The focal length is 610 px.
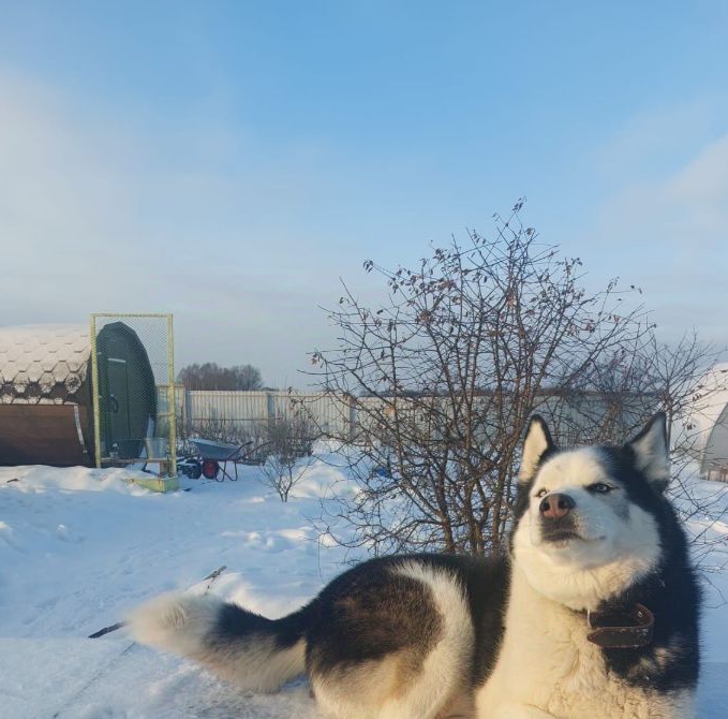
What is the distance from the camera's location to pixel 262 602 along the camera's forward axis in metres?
4.00

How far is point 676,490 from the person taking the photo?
5060mm

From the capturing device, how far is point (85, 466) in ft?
45.8

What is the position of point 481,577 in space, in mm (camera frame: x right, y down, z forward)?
(436, 806, 2240)

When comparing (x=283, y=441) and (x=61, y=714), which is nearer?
(x=61, y=714)

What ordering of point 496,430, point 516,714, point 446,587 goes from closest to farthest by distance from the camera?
point 516,714 < point 446,587 < point 496,430

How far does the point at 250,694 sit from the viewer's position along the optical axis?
2.20 m

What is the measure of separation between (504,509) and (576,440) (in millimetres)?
752

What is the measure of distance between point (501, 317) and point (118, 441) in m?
12.7

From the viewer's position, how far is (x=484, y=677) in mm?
1966

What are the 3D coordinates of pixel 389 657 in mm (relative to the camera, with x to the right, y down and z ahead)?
(87, 999, 2034)

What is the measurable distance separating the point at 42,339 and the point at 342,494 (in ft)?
27.9

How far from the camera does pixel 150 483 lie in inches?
513

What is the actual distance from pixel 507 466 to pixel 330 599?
225 centimetres

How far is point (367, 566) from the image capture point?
2369mm

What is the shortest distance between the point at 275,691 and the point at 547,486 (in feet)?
4.17

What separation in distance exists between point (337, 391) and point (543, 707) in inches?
119

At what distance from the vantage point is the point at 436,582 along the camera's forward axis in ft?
7.14

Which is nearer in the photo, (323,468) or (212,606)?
(212,606)

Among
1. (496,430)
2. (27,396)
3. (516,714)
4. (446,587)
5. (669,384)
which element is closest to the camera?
(516,714)

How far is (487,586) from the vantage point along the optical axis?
2199 mm

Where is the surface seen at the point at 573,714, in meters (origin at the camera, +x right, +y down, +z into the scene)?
(0.58, 0.98, 1.68)

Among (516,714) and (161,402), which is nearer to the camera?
(516,714)
